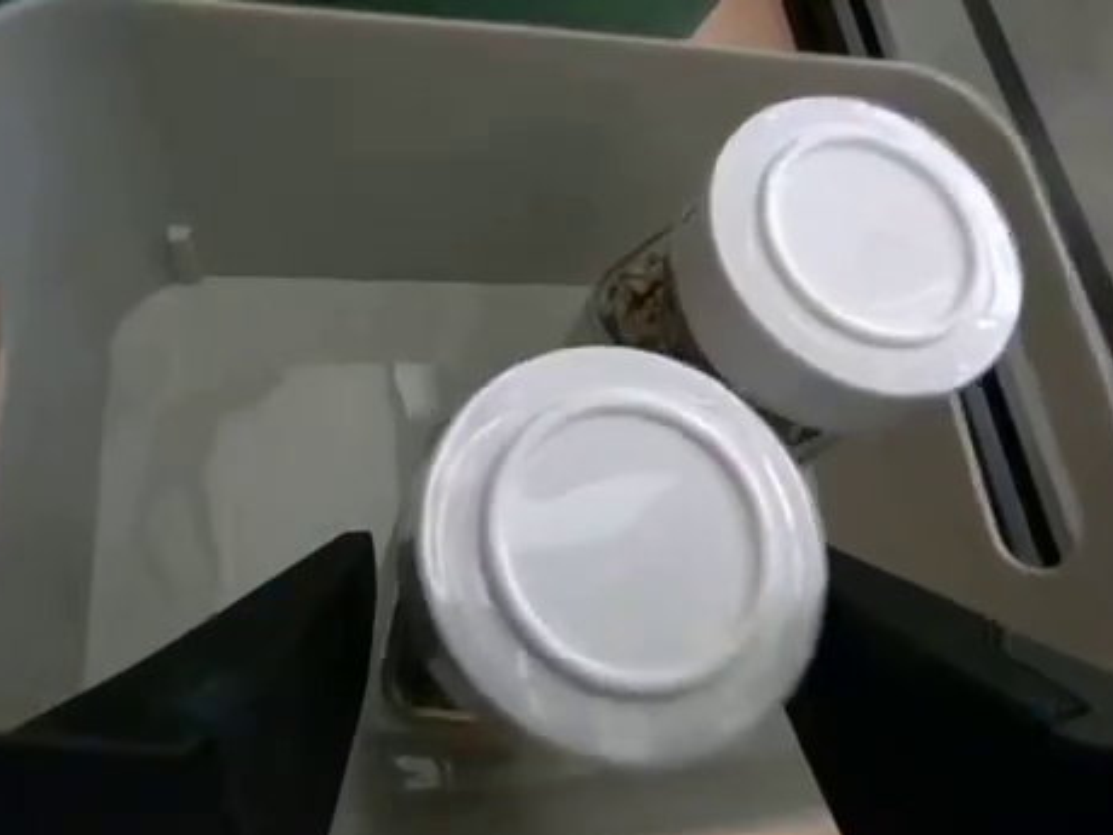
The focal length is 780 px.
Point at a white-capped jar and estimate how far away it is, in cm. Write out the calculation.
Location: (615, 538)
Endpoints: (420, 520), (825, 591)
Size in the image = sqrt((825 - 420)^2 + (591 - 520)^2) = 411 px
True size ≈ 4.3 cm
Depth = focal length * true size / size in the image = 780 * 4.3 / 411 = 8.2 cm
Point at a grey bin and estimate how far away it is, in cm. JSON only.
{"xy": [32, 318], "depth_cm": 14.4}
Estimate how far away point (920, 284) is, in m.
0.099
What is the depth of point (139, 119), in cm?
14.6
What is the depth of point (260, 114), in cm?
15.1
